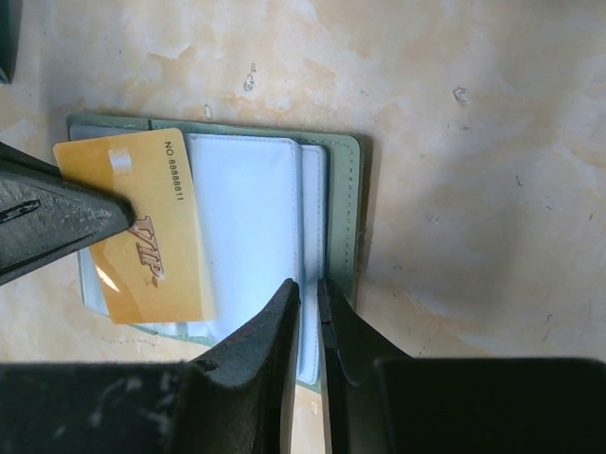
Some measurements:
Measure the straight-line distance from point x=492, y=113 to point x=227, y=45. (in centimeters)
10.2 centimeters
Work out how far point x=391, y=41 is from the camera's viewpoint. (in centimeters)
12.8 centimeters
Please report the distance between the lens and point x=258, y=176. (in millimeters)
152 millimeters
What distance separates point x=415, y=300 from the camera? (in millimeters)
141 millimeters
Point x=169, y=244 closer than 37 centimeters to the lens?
yep
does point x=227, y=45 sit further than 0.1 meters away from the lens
yep
